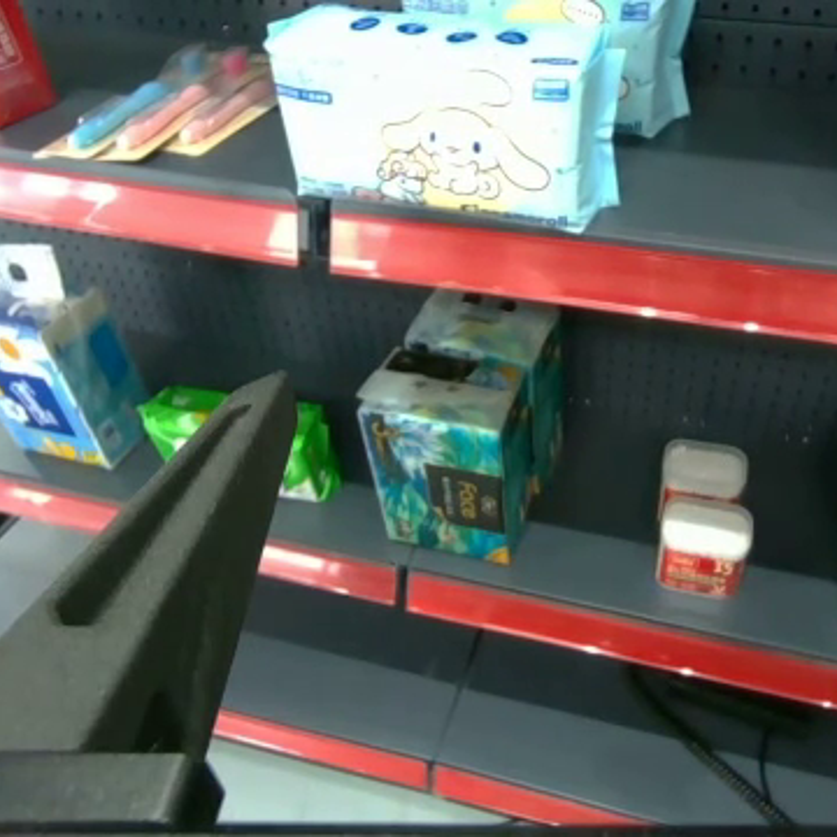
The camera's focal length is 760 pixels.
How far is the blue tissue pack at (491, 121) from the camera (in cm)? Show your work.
Actual span ≈ 20.5 cm
Opposite edges: (279, 104), (611, 131)
Span in pixels = √((611 − 279)² + (131 − 104)²) = 333 px
Distance = focal length × actual span ÷ span in pixels = 760 × 20.5 ÷ 333 = 46.8 cm
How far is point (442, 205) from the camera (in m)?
0.48
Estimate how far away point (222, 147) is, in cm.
56.0
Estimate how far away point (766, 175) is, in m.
0.53
